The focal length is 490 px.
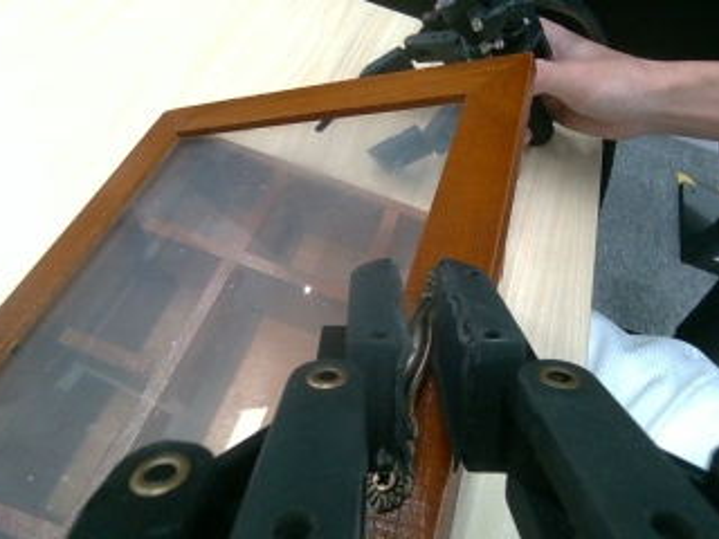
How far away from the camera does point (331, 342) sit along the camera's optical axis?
0.297ft

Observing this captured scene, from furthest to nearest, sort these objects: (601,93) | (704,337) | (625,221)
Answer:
(625,221), (704,337), (601,93)

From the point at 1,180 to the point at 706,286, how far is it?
4.776ft

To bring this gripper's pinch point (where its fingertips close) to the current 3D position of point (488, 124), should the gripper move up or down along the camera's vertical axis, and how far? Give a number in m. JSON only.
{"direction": "up", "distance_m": 0.063}

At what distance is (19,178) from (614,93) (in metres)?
0.37

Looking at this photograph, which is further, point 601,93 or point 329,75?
point 329,75

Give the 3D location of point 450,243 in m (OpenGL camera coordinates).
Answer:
(0.028, 0.008, -0.152)

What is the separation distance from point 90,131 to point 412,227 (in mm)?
264

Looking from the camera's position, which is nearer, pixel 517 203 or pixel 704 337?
pixel 517 203

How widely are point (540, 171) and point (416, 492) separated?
0.34m

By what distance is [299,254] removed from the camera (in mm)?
197

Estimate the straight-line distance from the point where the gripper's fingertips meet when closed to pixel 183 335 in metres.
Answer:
0.12

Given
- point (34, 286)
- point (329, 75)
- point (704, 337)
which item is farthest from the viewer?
point (704, 337)

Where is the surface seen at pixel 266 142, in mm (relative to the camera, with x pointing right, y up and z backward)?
(-47, 65, -250)

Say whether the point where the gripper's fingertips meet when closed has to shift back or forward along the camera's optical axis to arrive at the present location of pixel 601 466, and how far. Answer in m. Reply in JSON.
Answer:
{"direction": "back", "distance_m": 0.058}

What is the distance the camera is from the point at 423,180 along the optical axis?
191 mm

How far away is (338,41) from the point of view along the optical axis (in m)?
0.43

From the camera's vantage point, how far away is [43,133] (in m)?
0.32

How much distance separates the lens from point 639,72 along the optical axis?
0.30 m

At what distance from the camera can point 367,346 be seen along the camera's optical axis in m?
0.08

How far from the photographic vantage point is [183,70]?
14.84 inches

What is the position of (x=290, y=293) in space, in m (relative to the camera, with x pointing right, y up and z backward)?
(-0.026, -0.009, -0.188)

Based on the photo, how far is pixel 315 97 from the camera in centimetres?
25.2

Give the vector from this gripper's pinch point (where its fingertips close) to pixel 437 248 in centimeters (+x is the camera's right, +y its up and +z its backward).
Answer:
(1.3, 1.4, -4.1)

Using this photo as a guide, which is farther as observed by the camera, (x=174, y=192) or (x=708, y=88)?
(x=708, y=88)

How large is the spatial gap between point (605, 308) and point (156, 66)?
1.09 meters

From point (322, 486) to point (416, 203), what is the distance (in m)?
0.14
